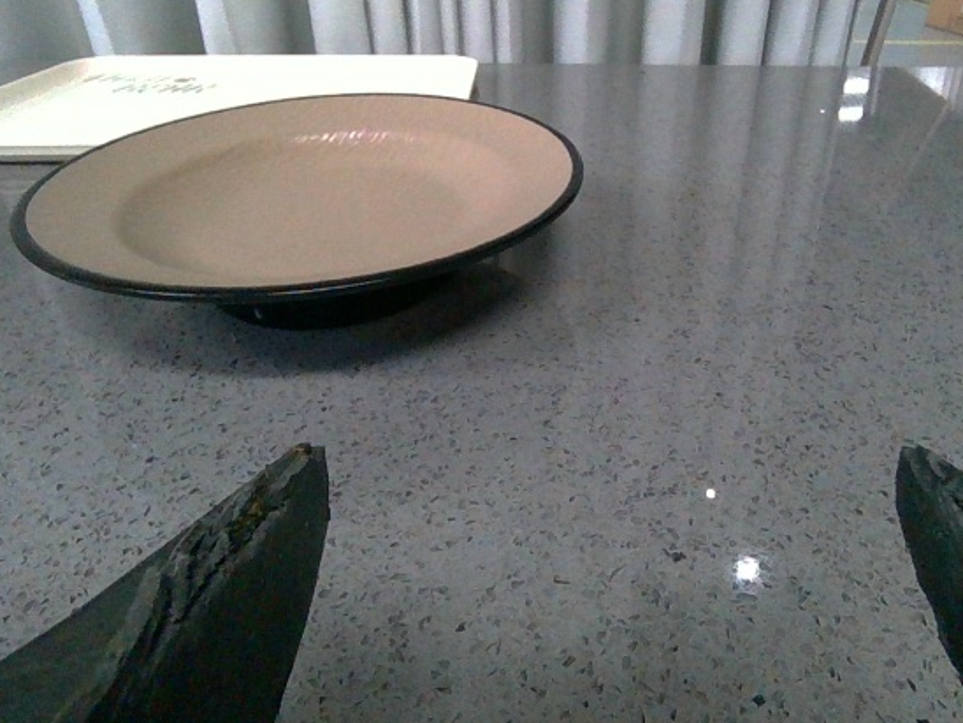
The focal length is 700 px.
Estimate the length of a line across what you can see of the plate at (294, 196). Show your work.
Physical size: about 20.4 cm
Opposite edges: (16, 243), (580, 184)
Apparent size = sqrt((580 - 16)^2 + (243 - 184)^2) = 567 px
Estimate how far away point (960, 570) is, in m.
0.086
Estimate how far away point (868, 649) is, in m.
0.163
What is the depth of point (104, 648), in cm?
6.2
